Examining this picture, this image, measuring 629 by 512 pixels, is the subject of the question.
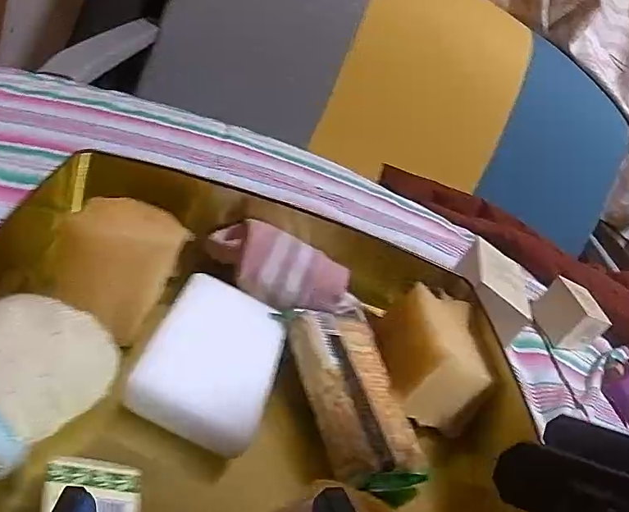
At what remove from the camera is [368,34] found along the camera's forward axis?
978 millimetres

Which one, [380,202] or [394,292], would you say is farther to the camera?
[380,202]

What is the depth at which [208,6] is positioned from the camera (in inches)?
36.68

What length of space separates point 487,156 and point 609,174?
37.9 centimetres

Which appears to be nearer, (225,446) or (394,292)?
(225,446)

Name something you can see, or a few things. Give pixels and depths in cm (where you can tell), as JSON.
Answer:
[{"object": "tan sponge", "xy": [116, 258], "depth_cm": 20.6}, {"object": "pink striped roll", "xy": [287, 267], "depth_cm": 28.2}, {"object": "white foam block", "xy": [205, 365], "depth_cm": 21.1}, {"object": "cracker packet", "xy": [354, 396], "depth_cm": 23.4}, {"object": "gold tin", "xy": [500, 447]}, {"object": "small green-and-white box", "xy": [96, 486]}]

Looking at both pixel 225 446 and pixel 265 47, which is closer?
pixel 225 446

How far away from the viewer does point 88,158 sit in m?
0.28

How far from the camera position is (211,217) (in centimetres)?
31.2

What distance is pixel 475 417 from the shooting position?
0.924 feet

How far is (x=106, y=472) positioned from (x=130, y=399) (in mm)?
50

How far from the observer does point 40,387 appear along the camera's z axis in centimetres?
14.4

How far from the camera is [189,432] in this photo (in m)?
0.19

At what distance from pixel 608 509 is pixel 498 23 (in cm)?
114.4

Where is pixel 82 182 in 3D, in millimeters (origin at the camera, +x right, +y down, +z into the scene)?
(-137, -49, 283)

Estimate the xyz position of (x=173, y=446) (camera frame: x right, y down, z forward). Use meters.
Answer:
(-0.058, 0.080, 0.195)

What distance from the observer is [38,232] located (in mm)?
238

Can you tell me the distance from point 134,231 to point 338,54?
872mm
